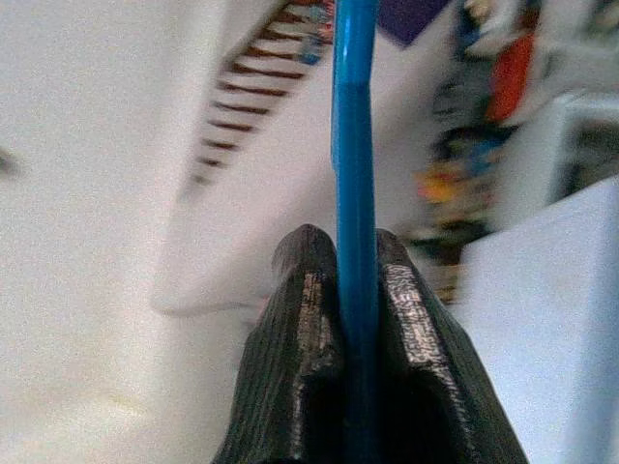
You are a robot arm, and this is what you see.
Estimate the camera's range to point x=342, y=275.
about 69 millimetres
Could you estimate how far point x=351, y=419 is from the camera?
about 62 millimetres
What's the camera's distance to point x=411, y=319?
about 64 millimetres
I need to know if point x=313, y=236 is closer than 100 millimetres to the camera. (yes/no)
yes
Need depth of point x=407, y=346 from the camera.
about 61 millimetres
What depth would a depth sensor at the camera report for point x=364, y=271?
about 69 millimetres
